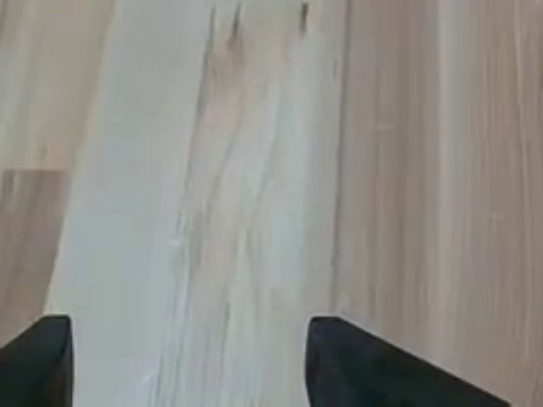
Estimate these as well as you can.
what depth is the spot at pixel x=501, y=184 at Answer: 0.257 meters
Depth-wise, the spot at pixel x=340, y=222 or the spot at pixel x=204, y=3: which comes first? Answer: The spot at pixel x=340, y=222
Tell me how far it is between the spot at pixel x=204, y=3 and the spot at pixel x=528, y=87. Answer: 0.127 meters
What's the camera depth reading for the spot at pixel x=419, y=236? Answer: 0.252 meters
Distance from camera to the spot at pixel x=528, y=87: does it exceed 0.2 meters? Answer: Yes
